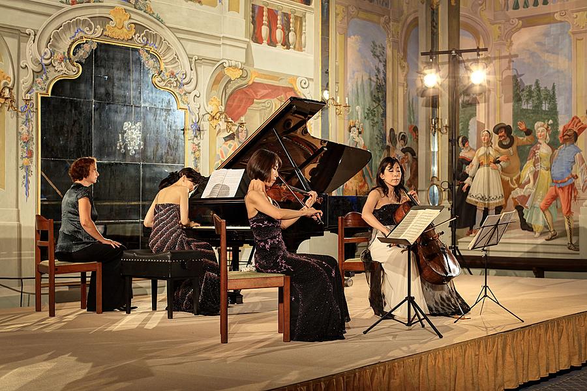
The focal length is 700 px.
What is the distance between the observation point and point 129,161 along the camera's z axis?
24.6ft

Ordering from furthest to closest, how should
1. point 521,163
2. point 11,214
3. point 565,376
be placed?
point 521,163 → point 11,214 → point 565,376

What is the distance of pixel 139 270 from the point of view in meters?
5.62

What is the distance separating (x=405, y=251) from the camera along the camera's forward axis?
17.6ft

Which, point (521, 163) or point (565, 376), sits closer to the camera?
point (565, 376)

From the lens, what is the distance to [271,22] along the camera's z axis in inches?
347

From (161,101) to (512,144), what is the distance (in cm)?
521

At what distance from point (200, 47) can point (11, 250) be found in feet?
10.1

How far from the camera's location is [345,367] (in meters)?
3.80

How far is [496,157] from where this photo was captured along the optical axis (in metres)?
10.2

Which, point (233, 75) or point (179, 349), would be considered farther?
point (233, 75)

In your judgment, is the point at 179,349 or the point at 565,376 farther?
the point at 565,376

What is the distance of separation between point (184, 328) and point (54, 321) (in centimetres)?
114

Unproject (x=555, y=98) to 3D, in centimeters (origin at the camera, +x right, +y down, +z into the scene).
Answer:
(371, -137, 991)

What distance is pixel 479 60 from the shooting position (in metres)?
10.5

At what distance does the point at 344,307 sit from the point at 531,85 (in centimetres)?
648

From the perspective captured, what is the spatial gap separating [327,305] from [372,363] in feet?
2.70

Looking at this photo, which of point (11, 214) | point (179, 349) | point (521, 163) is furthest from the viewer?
point (521, 163)

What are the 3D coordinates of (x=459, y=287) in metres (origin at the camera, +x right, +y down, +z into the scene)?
(1.83, 1.02, 7.72)

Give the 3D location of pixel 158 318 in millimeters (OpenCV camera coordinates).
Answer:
(-1086, 992, 5645)

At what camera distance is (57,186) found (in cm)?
693

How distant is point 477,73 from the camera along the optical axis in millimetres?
10266

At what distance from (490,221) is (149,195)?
389cm
